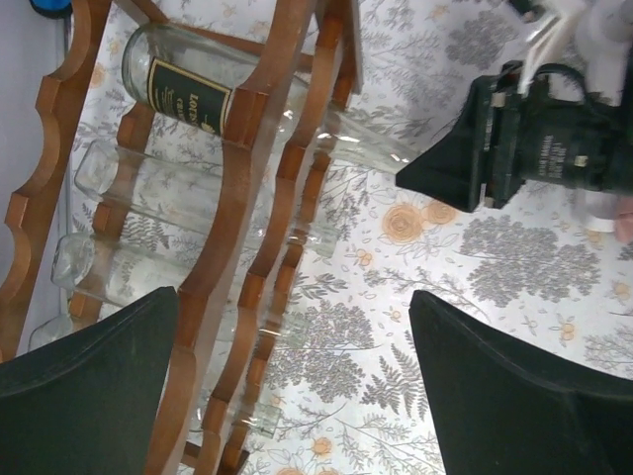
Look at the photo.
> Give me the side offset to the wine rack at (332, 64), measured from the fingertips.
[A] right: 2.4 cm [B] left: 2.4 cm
A
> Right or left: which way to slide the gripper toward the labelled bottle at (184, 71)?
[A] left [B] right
A
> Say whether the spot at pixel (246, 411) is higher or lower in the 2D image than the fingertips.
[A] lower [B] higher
A
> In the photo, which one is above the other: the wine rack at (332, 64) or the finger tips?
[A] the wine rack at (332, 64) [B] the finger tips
A
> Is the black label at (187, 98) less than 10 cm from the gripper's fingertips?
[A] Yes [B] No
B
